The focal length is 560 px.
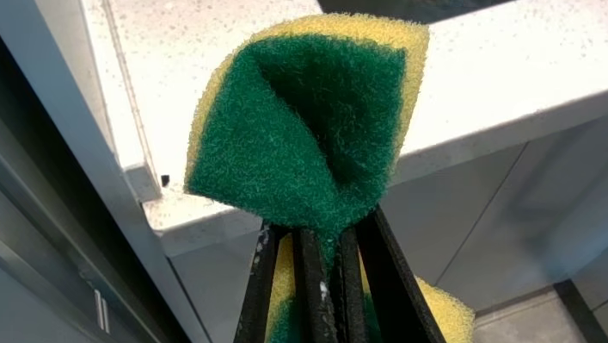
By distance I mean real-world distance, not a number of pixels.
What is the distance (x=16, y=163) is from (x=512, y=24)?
1.174ft

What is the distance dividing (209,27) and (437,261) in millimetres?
405

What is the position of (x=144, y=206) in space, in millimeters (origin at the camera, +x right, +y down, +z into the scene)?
(-98, 21, 337)

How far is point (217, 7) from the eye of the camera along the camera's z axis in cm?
43.2

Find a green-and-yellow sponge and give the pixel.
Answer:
(306, 129)

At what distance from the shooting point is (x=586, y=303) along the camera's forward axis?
3.646ft

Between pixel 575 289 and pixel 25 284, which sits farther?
pixel 575 289

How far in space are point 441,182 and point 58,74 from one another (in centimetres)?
33.4

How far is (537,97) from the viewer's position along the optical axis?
1.316 ft

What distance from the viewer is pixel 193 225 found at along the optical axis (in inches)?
13.34

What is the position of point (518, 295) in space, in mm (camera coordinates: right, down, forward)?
(401, 233, 1058)

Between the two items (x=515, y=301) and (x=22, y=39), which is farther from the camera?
(x=515, y=301)

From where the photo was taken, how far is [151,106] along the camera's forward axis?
378mm

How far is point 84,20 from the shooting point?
341mm

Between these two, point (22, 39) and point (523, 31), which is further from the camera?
point (523, 31)

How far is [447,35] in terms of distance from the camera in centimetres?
42.7

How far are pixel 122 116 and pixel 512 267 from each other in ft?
2.274

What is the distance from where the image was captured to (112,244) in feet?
1.197
